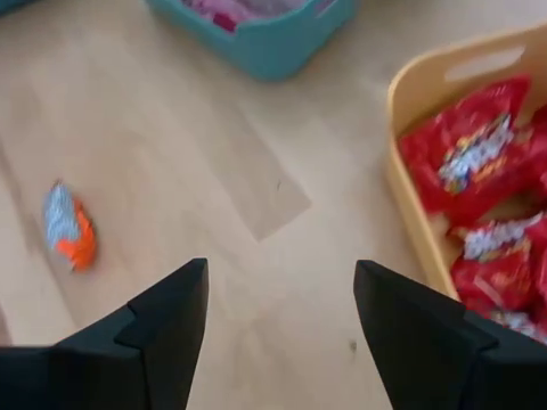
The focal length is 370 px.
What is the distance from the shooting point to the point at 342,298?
0.253 meters

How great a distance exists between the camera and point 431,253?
0.212 metres

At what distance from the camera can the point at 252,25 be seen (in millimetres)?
231

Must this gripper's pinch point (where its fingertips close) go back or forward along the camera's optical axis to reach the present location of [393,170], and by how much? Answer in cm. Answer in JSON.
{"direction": "forward", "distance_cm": 13.2}

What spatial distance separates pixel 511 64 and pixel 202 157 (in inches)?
8.58

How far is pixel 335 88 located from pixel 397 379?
262 mm

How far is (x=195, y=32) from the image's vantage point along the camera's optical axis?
0.304 metres

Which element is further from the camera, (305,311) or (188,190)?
(188,190)

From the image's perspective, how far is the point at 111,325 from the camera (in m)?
0.062

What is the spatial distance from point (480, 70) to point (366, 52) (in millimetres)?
105

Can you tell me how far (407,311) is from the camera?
0.257 ft

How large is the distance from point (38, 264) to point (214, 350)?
15.3 centimetres

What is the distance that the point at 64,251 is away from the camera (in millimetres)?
253

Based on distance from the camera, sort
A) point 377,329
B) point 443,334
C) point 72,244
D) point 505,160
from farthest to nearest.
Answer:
point 72,244, point 505,160, point 377,329, point 443,334

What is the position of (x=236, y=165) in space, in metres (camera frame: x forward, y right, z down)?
(0.288, -0.030, -0.031)

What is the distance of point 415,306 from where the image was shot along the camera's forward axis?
7.6 cm

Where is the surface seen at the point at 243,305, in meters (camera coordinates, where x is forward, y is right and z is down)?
(0.255, -0.021, 0.070)

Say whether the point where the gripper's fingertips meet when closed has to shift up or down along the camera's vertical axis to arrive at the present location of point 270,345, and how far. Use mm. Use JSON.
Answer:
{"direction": "down", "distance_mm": 75}

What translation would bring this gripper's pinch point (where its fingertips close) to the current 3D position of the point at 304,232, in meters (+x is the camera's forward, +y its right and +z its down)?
(0.159, 0.019, 0.001)

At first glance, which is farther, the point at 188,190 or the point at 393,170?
the point at 188,190

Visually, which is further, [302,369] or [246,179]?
[246,179]

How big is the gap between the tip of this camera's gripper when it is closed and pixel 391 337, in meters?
0.035

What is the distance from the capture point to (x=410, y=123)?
25.9 centimetres

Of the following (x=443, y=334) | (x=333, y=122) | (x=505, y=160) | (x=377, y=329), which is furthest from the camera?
(x=333, y=122)

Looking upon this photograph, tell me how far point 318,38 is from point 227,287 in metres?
0.203

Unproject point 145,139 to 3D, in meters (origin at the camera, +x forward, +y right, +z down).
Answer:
(0.300, -0.107, -0.055)

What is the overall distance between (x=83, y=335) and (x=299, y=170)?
9.30 inches
